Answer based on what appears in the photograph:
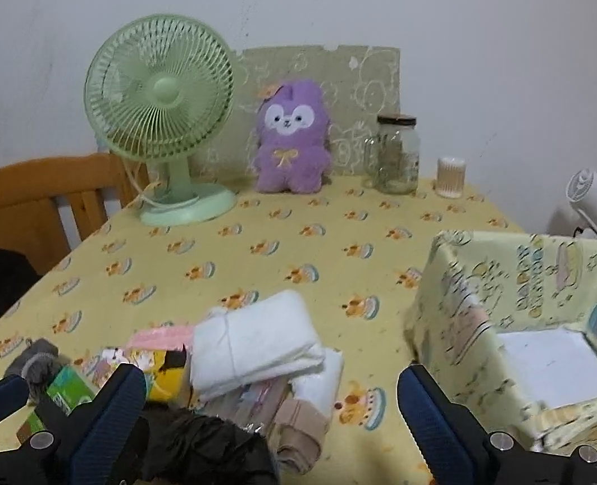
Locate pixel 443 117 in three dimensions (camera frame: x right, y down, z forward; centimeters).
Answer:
(30.8, -26.8, 65.5)

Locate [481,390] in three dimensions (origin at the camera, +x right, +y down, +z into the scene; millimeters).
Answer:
(81, 62, 125)

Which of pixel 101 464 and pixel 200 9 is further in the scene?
pixel 200 9

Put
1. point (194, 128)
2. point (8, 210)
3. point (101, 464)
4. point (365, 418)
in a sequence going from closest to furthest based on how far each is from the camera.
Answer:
point (101, 464), point (365, 418), point (194, 128), point (8, 210)

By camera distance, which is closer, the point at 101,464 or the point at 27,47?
the point at 101,464

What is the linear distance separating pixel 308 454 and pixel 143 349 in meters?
0.145

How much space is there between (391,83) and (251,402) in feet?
2.132

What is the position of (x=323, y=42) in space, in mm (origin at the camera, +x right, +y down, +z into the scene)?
(56, -400, 608)

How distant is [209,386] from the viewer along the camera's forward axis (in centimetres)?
19.8

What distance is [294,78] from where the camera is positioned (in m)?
0.644

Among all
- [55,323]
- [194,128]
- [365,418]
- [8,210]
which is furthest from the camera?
[8,210]

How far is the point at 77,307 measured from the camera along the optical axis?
32.4 cm

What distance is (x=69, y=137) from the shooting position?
0.691 metres

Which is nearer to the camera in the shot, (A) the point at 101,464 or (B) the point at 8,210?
(A) the point at 101,464

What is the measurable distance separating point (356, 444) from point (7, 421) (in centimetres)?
27.2

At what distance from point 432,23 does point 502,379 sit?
710 mm

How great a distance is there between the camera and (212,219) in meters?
0.537

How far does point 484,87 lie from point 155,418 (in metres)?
0.793

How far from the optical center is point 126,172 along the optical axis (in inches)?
27.45

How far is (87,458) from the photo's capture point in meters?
0.059

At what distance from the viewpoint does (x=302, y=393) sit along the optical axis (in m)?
0.201

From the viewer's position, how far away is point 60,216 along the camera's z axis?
2.543ft

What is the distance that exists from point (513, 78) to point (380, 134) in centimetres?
37.5
